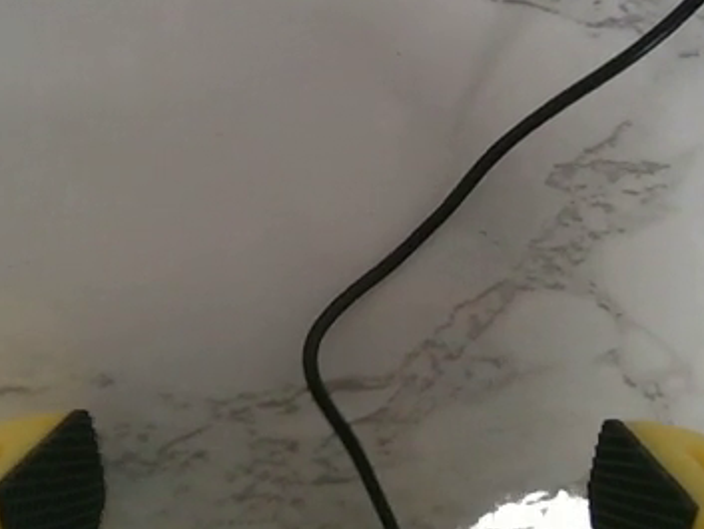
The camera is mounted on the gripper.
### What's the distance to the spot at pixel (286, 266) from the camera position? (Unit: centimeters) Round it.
around 10 centimeters

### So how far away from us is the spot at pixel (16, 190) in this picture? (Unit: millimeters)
around 88 millimeters

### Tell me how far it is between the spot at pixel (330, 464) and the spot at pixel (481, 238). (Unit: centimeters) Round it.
around 4 centimeters

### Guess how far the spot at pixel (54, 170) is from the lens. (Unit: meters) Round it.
around 0.09 meters

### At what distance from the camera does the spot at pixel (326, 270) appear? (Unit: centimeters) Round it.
around 10 centimeters

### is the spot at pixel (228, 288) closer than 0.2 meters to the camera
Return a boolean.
true

